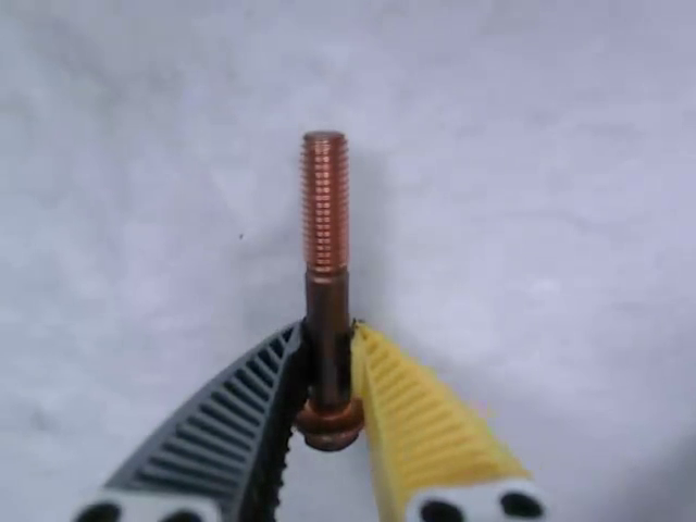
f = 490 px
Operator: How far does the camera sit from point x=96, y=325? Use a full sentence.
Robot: Relative to the camera, point x=96, y=325 sits at a depth of 14.7 cm.
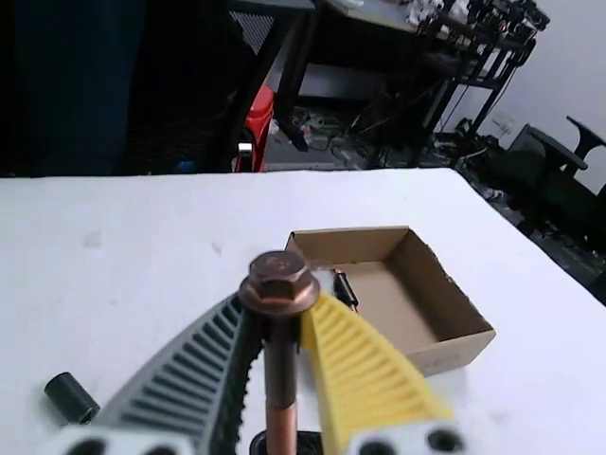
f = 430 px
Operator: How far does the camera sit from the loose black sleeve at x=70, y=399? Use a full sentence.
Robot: Relative to the camera, the loose black sleeve at x=70, y=399 sits at a depth of 26.9 cm.
